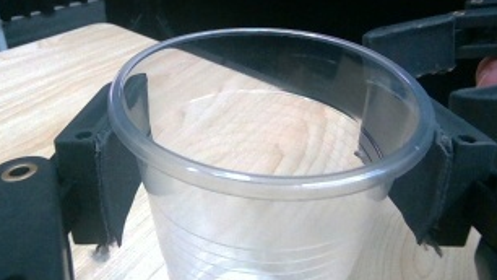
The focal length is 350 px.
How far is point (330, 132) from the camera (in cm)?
12.4
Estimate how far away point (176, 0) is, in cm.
131.9
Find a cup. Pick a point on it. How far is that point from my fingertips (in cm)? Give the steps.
Where the fingertips would meet: at (254, 113), depth ≈ 11.4 cm
Cup: at (273, 122), depth ≈ 14.0 cm
Ahead = object depth − fingertip depth = 14.0 − 11.4 = 2.6 cm
Right of the fingertips ≈ 1.0 cm
Down from the fingertips ≈ 0.6 cm
Total distance = √(ahead² + right² + down²) = √(2.6² + 1.0² + 0.6²) = 2.8 cm
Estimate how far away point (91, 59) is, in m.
0.426
